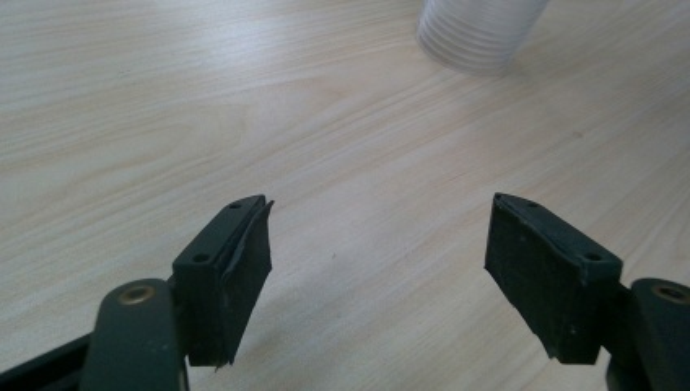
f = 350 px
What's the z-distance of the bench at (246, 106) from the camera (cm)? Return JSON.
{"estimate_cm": 18.6}
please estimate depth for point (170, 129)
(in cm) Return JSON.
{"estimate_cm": 17.0}
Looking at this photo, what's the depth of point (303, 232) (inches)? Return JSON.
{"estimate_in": 6.0}
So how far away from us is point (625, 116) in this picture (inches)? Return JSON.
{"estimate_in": 9.3}
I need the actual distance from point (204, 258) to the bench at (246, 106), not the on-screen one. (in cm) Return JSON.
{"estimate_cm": 13.3}
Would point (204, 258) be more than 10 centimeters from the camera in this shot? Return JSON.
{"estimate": false}
